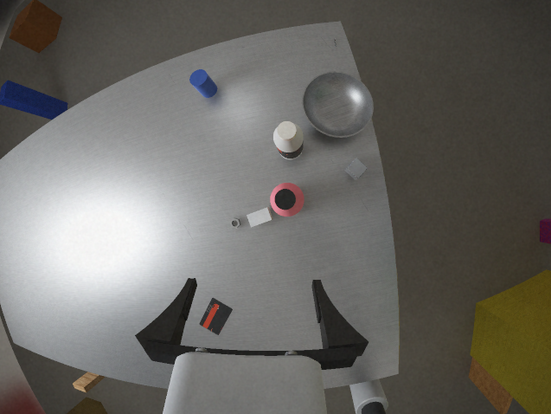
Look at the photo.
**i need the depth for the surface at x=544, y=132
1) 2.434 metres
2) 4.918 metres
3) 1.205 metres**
3

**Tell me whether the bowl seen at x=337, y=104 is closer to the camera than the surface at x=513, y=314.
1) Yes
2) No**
1

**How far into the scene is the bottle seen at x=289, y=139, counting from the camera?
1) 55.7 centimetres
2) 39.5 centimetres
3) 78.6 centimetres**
2

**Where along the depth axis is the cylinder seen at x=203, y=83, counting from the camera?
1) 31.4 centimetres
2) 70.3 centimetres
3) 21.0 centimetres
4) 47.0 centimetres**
4

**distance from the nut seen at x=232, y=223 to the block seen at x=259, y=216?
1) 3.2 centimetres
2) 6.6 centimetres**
2

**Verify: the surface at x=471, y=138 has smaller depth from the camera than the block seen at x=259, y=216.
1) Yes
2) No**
2

